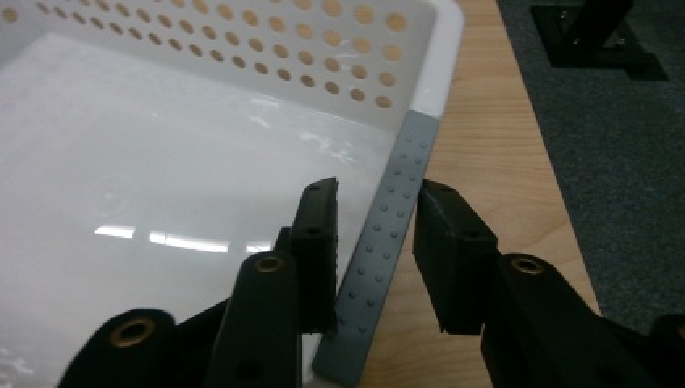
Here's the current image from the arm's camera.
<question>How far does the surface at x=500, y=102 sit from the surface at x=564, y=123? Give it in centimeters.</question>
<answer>105.5 cm</answer>
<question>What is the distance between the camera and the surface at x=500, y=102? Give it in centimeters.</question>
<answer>22.9 cm</answer>
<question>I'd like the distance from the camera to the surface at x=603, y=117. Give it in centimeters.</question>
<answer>110.1 cm</answer>
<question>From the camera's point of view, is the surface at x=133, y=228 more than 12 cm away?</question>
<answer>yep</answer>
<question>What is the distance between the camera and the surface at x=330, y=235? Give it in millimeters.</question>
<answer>76 mm</answer>
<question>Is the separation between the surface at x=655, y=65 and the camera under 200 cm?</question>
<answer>yep</answer>
